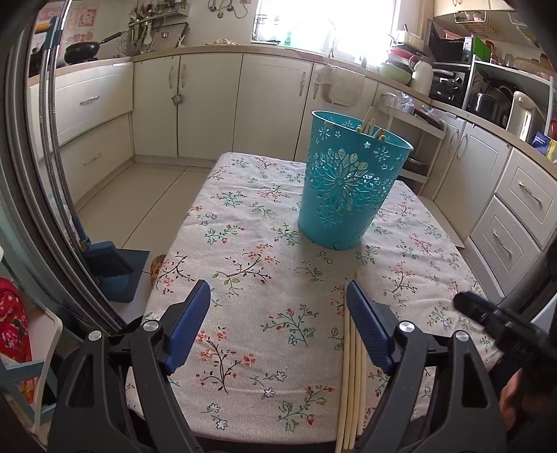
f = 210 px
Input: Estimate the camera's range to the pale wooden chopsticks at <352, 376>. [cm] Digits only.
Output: 14.6
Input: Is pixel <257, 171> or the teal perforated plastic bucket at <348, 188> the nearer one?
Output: teal perforated plastic bucket at <348, 188>
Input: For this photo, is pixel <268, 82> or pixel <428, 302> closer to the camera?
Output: pixel <428, 302>
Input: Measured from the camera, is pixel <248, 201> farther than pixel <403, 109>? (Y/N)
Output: N.
